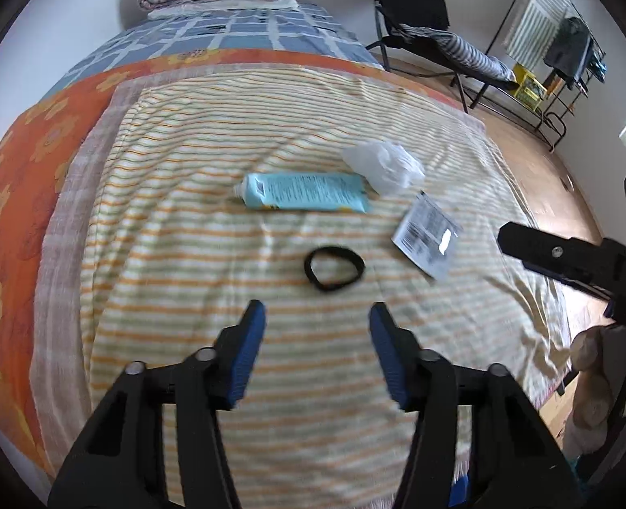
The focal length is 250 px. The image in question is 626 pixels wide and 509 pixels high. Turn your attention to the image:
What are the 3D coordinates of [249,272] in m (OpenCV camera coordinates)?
(-0.042, 0.012, 0.161)

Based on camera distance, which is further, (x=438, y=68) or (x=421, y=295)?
(x=438, y=68)

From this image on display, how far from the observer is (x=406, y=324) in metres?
0.169

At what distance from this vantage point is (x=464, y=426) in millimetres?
141

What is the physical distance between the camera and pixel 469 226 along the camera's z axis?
0.760ft

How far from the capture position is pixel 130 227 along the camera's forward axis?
151mm

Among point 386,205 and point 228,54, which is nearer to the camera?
point 386,205

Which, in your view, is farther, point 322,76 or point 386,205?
point 322,76

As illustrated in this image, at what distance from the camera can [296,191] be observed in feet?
0.602

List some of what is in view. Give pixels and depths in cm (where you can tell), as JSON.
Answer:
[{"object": "striped towel", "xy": [192, 150], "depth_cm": 19.1}, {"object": "crumpled white tissue", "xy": [382, 165], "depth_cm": 19.0}, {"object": "black hair band", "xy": [333, 268]}, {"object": "pale blue tube", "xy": [303, 191], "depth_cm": 18.6}]

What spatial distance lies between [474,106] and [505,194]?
5.058 feet

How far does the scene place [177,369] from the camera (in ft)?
0.219

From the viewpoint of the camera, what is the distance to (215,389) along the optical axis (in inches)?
2.57

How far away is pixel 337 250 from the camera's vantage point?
0.588ft

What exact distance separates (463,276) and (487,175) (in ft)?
0.663

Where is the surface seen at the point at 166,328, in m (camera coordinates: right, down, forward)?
(-0.092, 0.048, 0.133)

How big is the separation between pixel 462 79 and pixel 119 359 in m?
2.320

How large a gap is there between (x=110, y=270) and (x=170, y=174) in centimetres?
9.3
